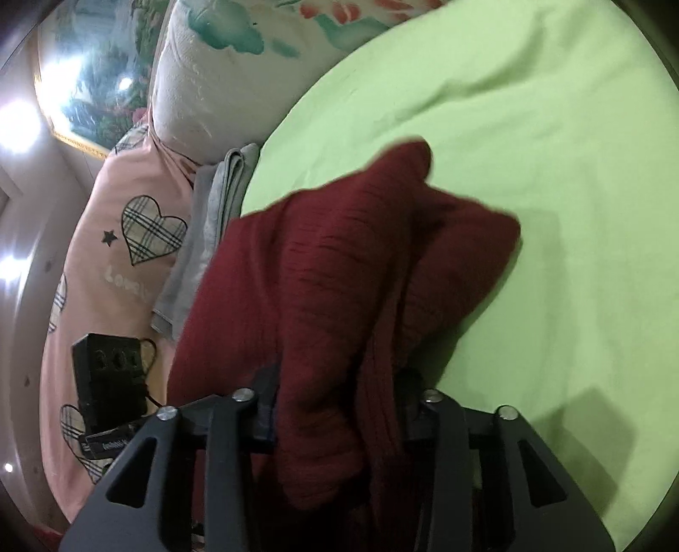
> Need to know the nearer one: the spot at (457, 152) or the spot at (230, 178). Tell me briefly.
The spot at (457, 152) is closer to the camera.
> does the spot at (187, 249) exceed 30 cm in distance from the camera
Yes.
> How far back from the lens is the spot at (142, 412)? Tell me briefly.
It's 17.6 cm away.
> Could you work out the distance between the spot at (362, 381) and the spot at (187, 249)? Tell me briefly.
About 68.3 cm.
> From the camera, how far is the spot at (362, 381)? Tell me briefly.
Its depth is about 8.6 cm.
> For the log: distance between the spot at (113, 246) and the spot at (230, 178)? Tell me briefly.
Approximately 35.5 cm.
> From where the camera is, is the spot at (113, 246) the more distant one compared to the spot at (459, 97)?
Yes.
